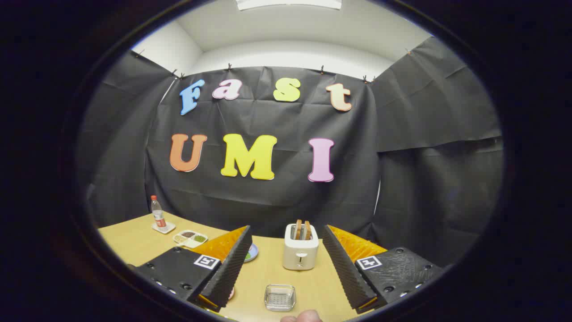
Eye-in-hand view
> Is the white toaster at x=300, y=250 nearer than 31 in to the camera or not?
yes
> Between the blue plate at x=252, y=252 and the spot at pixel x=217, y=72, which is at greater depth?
Of the blue plate at x=252, y=252 and the spot at pixel x=217, y=72, the one with the larger depth is the spot at pixel x=217, y=72.
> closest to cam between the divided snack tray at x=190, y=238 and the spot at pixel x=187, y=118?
Of the divided snack tray at x=190, y=238 and the spot at pixel x=187, y=118, the lower depth value goes to the divided snack tray at x=190, y=238.
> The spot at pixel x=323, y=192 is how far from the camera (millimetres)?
The z-distance from the camera to the spot at pixel x=323, y=192 is 852 mm.
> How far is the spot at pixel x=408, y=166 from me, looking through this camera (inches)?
The z-distance from the camera to the spot at pixel x=408, y=166 is 22.9 in.
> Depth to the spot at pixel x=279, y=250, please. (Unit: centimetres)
From the lens, the spot at pixel x=279, y=250 is about 55.7 cm away.
